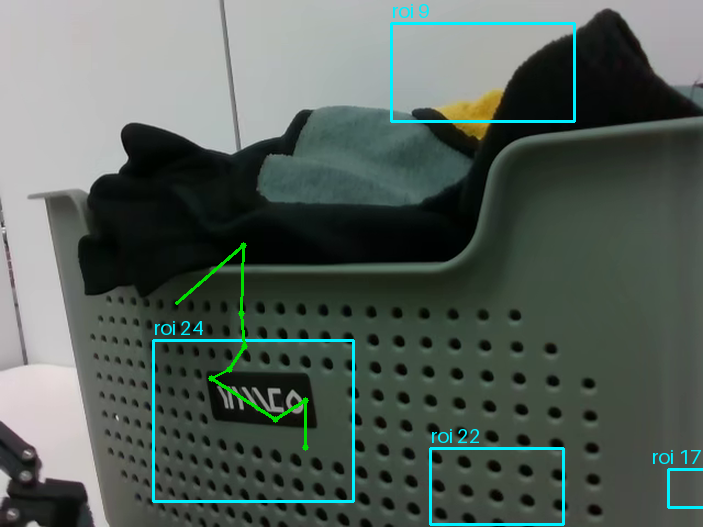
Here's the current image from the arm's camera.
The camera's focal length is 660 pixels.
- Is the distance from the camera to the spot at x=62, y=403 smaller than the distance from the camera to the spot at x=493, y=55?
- no
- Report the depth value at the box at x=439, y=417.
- 22.8 centimetres, roughly.
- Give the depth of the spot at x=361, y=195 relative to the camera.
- The spot at x=361, y=195 sits about 28.9 centimetres away.
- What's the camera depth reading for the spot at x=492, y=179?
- Approximately 19.2 centimetres.
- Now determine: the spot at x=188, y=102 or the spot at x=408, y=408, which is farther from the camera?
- The spot at x=188, y=102 is further.
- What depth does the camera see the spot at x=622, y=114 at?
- Estimated at 18.4 centimetres.
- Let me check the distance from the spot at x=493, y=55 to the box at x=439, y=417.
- Close to 36.9 centimetres.
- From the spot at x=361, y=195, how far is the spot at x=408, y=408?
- 9.9 centimetres
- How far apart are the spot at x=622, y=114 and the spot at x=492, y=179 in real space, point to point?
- My estimate is 3.8 centimetres.
